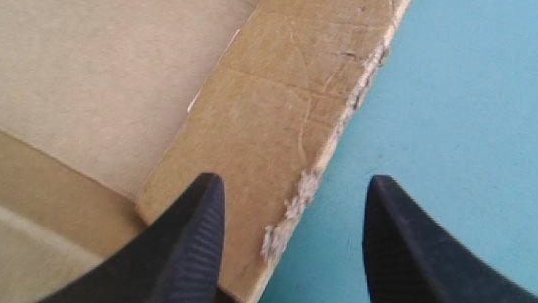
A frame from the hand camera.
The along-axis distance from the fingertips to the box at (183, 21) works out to 19.4 centimeters.
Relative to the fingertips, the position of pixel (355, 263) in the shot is lower.
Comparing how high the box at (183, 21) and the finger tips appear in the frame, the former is higher.
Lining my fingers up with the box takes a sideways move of 6.7 centimeters to the left.
